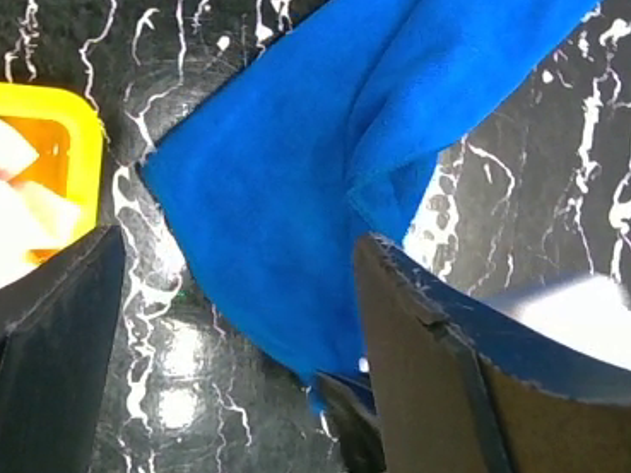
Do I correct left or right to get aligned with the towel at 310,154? Right.
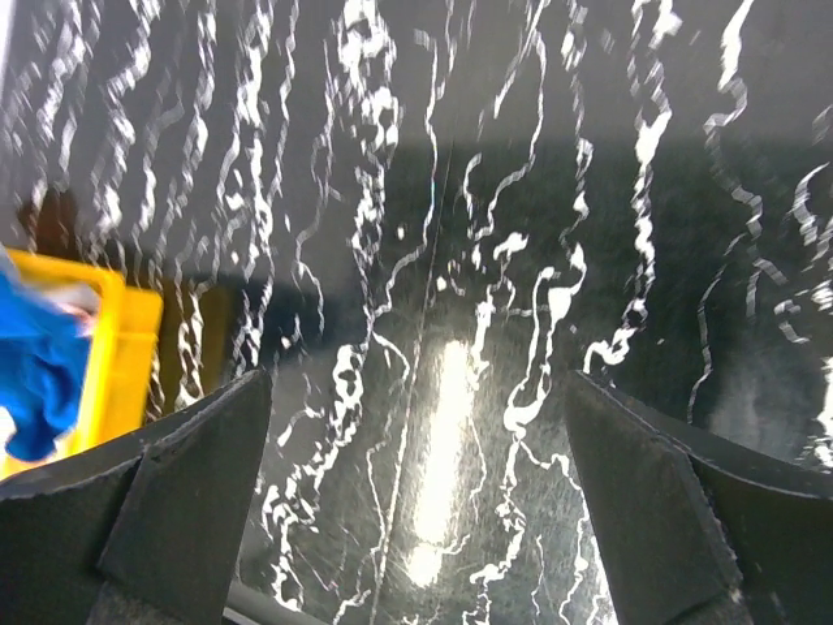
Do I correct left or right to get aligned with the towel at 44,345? Left.
